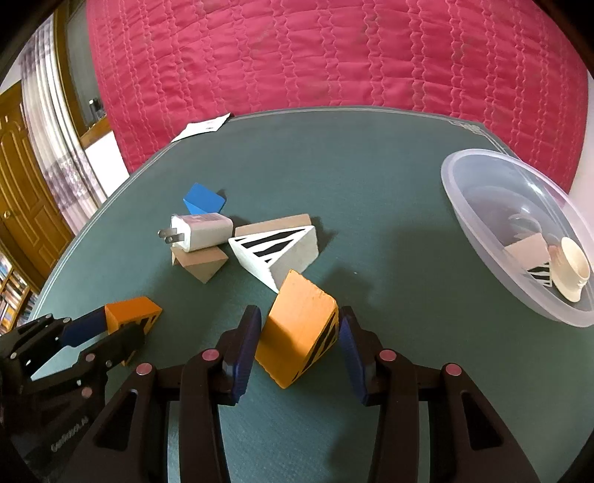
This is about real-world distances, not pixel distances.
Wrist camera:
What is the direct line distance between the spot at (407, 210) and the spot at (330, 221)? Round it. Answer in a sentence.
From the spot at (407, 210) to the spot at (330, 221) it is 7 centimeters.

depth of the spot at (278, 353)
Round it. Answer in a sentence.
Relative to the camera, the spot at (278, 353) sits at a depth of 11 centimeters.

is the spot at (330, 221) more distant from the lens than the spot at (159, 136)
Reply YES or NO.
NO.

Between the spot at (407, 210) and the spot at (349, 143), which is at greater depth? Answer in a sentence.
From the camera's viewpoint, the farther of the spot at (407, 210) and the spot at (349, 143) is the spot at (349, 143).

Any idea how far the spot at (278, 353) is from the spot at (241, 344)? Round it. Answer in a sentence.
A string stretched from the spot at (278, 353) to the spot at (241, 344) would measure 3 centimeters.

how much farther is the spot at (311, 136) compared to the spot at (241, 344)
Round it. Answer in a sentence.
Depth-wise, the spot at (311, 136) exceeds the spot at (241, 344) by 24 centimeters.

How much is the distance from the spot at (311, 136) to the spot at (349, 143)? Round it. Answer in a sentence.
The direct distance between the spot at (311, 136) and the spot at (349, 143) works out to 7 centimeters.

